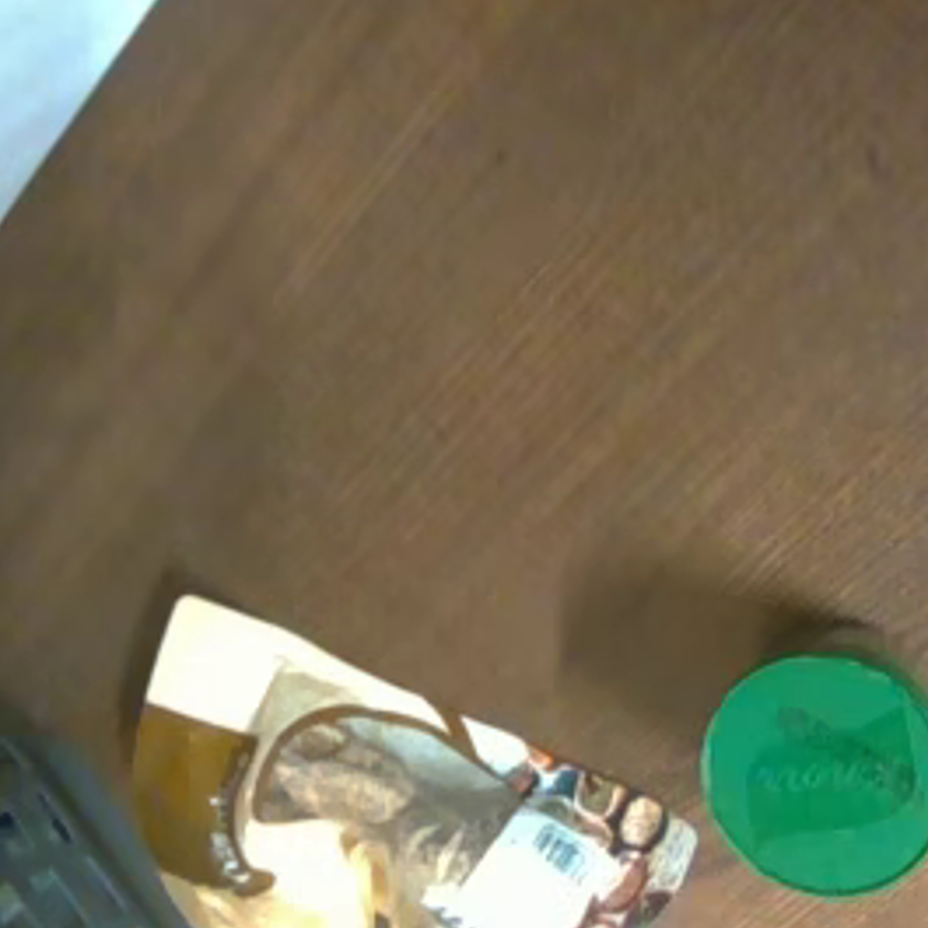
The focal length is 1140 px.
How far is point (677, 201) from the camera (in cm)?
40.7
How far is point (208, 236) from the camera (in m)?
0.483
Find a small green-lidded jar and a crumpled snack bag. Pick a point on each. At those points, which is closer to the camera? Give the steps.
Small green-lidded jar: at (821, 775), depth: about 30.6 cm
Crumpled snack bag: at (432, 866), depth: about 39.1 cm
Comparison: 30.6 < 39.1
Answer: small green-lidded jar
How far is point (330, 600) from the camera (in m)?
0.457
